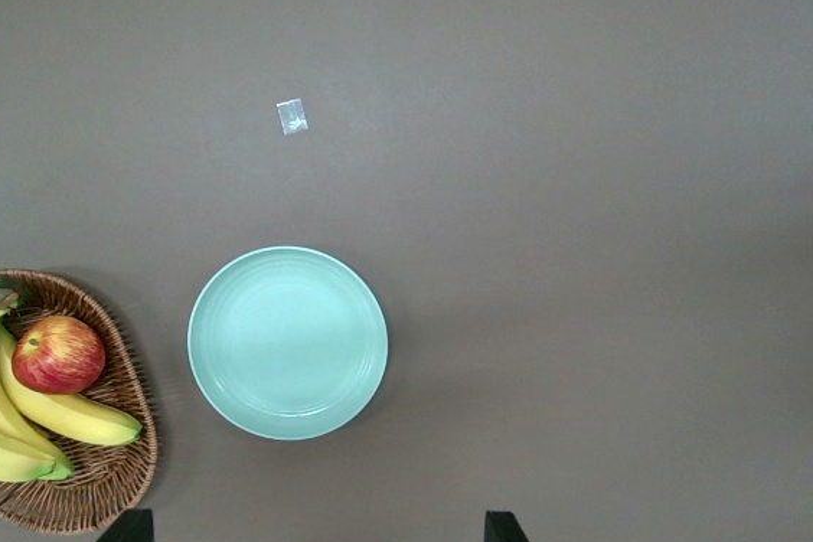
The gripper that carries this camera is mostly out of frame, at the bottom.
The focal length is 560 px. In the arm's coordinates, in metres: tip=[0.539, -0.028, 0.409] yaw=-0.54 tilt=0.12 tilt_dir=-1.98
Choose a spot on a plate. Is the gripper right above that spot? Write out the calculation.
Plate: at (286, 326)
Where the gripper would land: (339, 291)
Error right in the picture ≈ -0.056 m
Error up in the picture ≈ -0.035 m
Picture right, in the arm's axes = (cos(yaw), sin(yaw)) = (cos(-0.54), sin(-0.54)) = (0.858, -0.514)
Picture up, in the arm's axes = (-sin(yaw), cos(yaw)) = (0.514, 0.858)
Move = error right × picture right + error up × picture up = -0.056 × (0.858, -0.514) + (-0.035) × (0.514, 0.858) = (-0.066, -0.001) m
Goal = tip + move = (0.539, -0.028) + (-0.066, -0.001) = (0.473, -0.029) m
Length of the move = √((-0.066)² + (-0.001)²) = 0.066 m
Lined up (within 0.02 m)? 0.066 ≥ 0.02, so no
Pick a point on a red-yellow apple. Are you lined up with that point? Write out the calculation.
Red-yellow apple: at (58, 359)
Where the gripper would land: (339, 291)
Error right in the picture ≈ -0.255 m
Error up in the picture ≈ -0.044 m
Picture right, in the arm's axes = (cos(yaw), sin(yaw)) = (cos(-0.54), sin(-0.54)) = (0.858, -0.514)
Picture up, in the arm's axes = (-sin(yaw), cos(yaw)) = (0.514, 0.858)
Move = error right × picture right + error up × picture up = -0.255 × (0.858, -0.514) + (-0.044) × (0.514, 0.858) = (-0.241, 0.093) m
Goal = tip + move = (0.539, -0.028) + (-0.241, 0.093) = (0.298, 0.065) m
Length of the move = √((-0.241)² + 0.093²) = 0.258 m
Lined up (within 0.02 m)? 0.258 ≥ 0.02, so no
